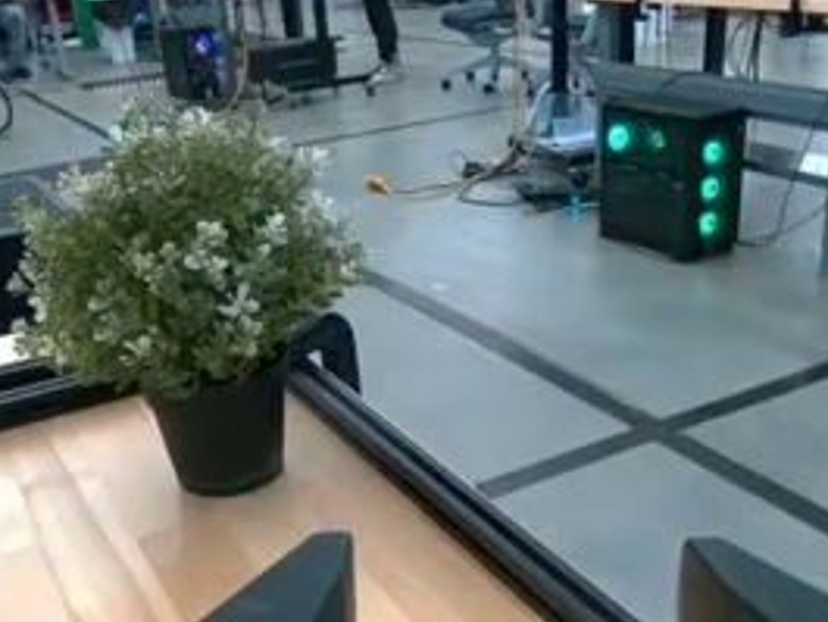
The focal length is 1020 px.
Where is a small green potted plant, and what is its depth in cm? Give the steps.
Pixel: (195, 257)
Opposite edges: (27, 231), (295, 336)
Size in the image = sqrt((295 - 27)^2 + (336 - 231)^2) = 288 px
Real size ≈ 15.2 cm
Depth = focal length * real size / size in the image = 1020 * 15.2 / 288 = 53.8 cm
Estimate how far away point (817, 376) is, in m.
2.594
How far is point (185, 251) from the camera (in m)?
0.512
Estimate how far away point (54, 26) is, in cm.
542.4
